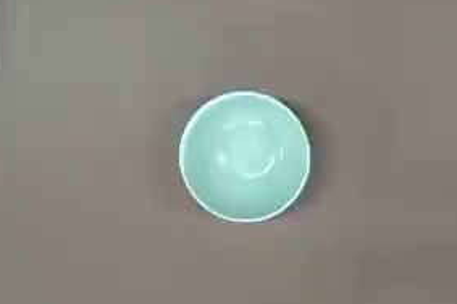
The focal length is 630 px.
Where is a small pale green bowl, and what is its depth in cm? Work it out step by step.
Pixel: (244, 152)
Opposite edges: (245, 91), (245, 222)
Size in pixels = 222 − 91 = 131 px
Real size ≈ 12.4 cm
Distance = focal length × real size / size in pixels = 630 × 12.4 / 131 = 59.6 cm
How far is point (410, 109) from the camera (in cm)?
62.5
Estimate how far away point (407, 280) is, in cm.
64.8
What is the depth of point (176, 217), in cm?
64.2
